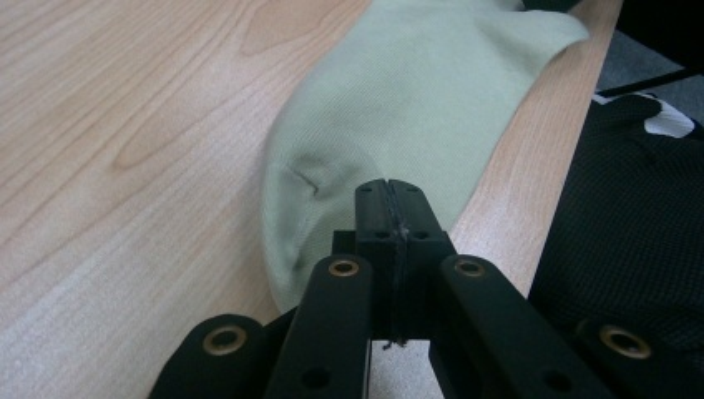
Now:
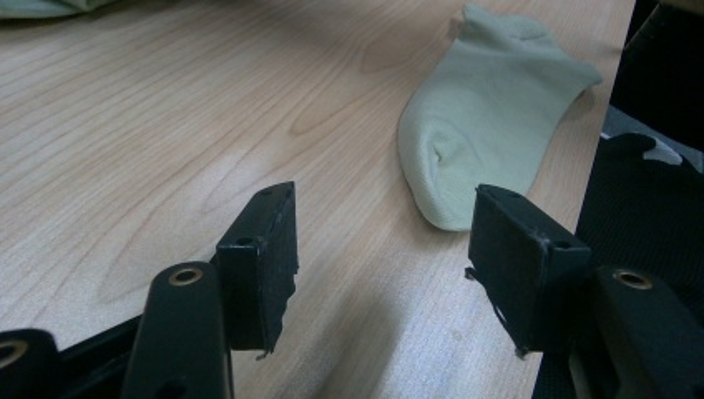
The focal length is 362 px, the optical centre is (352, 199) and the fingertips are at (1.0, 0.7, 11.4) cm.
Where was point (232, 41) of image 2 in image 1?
[42, 22]
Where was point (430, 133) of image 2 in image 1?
[290, 160]
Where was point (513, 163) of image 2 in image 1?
[440, 178]
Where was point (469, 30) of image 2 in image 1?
out of view
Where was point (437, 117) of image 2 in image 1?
[308, 128]
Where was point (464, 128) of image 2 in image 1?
[360, 137]
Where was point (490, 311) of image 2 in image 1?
out of view
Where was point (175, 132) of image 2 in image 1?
out of view
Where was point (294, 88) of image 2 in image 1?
[130, 93]
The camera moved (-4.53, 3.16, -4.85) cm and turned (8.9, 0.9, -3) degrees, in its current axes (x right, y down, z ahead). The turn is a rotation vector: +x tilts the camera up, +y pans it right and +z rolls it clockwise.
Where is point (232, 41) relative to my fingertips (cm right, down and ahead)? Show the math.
In image 1: (42, 22)
Lens distortion: small
Without the rotation = (42, 22) rotated by (-8.9, -0.9, 3) degrees = (60, 71)
Disparity in x = 60 − 232 = -172 px
Pixels from centre = 60 − 352 = -292 px
Depth = (focal length × move right − pixels from centre × move ahead) / disparity = (362 × (-4.53) − (-292) × (-4.85)) / (-172) = (-1639.86 − 1416.2) / (-172) = -3056.06 / (-172) = 17.8 cm
Right of the camera = (x − centre x) × depth / focal length = (232 − 352) × 17.8 / 362 = -5.9 cm
Down from the camera = (y − centre y) × depth / focal length = (41 − 199) × 17.8 / 362 = -7.8 cm
Offset = (right, down, depth) − fingertips = (-5.9, -7.8, 17.8) − (1.0, 0.7, 11.4) = (-6.9, -8.5, 6.4) cm
Is that point where the fingertips would close? no
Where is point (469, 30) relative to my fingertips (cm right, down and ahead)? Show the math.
In image 1: out of view, so can't triangulate
Depth by eye ≈ 21.8 cm
Right of the camera = (x − centre x) × depth / focal length = (469 − 352) × 21.8 / 362 = 7.0 cm
Down from the camera = (y − centre y) × depth / focal length = (30 − 199) × 21.8 / 362 = -10.2 cm
Offset = (right, down, depth) − fingertips = (7.0, -10.2, 21.8) − (1.0, 0.7, 11.4) = (6.0, -10.9, 10.4) cm
Is that point where the fingertips would close? no
